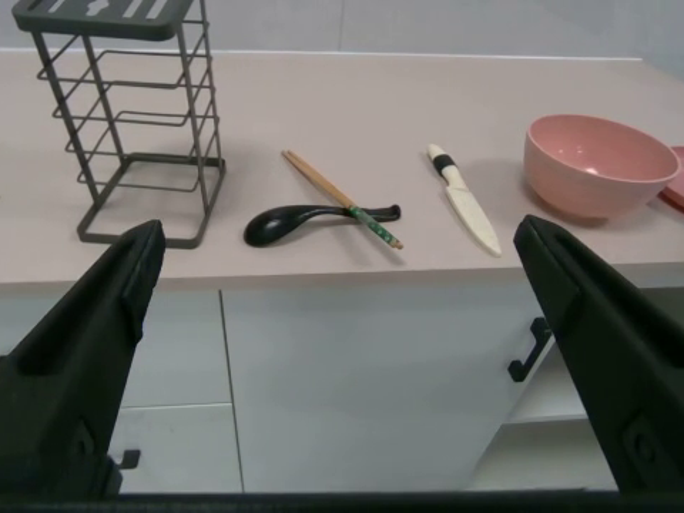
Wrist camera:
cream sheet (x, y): can't see any cream sheet
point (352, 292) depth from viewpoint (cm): 46.1
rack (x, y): (141, 128)
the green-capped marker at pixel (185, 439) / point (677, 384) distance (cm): not found
